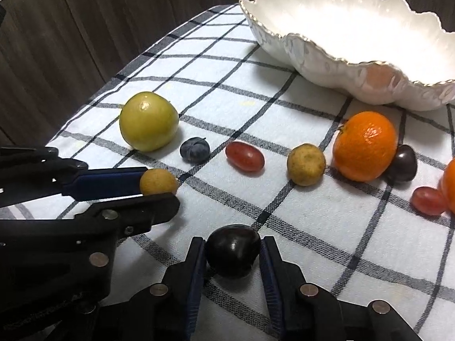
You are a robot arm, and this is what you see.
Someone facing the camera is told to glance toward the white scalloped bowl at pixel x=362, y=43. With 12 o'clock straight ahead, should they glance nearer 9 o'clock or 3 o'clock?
9 o'clock

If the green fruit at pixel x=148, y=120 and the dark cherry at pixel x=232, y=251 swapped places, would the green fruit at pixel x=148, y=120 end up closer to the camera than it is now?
yes

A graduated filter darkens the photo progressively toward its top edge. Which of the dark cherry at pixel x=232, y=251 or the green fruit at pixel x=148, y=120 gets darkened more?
the green fruit

